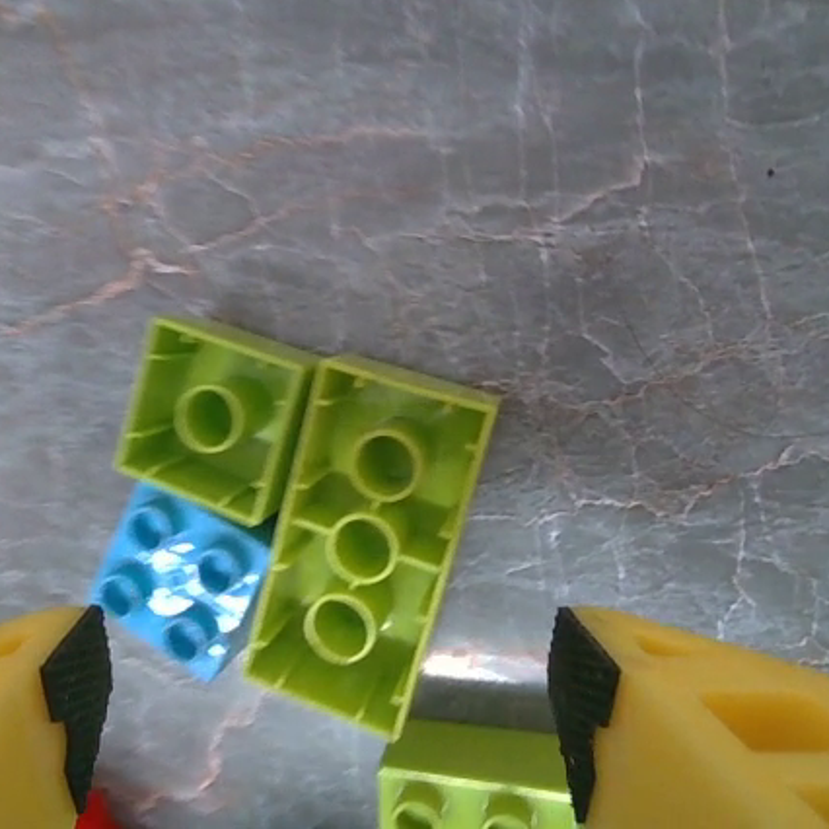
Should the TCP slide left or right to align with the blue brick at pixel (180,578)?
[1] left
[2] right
[1] left
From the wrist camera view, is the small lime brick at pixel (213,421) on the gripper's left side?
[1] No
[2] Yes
[2] Yes
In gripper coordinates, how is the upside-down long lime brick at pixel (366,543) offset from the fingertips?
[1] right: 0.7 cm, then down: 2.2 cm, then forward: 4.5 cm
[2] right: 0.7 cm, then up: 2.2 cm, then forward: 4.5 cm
[1] right: 0.7 cm, then down: 2.2 cm, then forward: 4.5 cm
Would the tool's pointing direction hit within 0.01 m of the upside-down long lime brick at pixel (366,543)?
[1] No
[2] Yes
[1] No
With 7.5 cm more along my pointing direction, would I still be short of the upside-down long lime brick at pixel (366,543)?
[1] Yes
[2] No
[2] No
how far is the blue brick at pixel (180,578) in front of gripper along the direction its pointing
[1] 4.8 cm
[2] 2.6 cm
[1] 4.8 cm
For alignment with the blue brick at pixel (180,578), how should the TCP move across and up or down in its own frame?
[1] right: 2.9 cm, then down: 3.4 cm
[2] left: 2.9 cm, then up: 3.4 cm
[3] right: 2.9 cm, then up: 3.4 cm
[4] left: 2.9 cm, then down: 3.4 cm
[4] left: 2.9 cm, then down: 3.4 cm
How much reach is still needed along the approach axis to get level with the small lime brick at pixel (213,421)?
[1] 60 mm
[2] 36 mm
[1] 60 mm
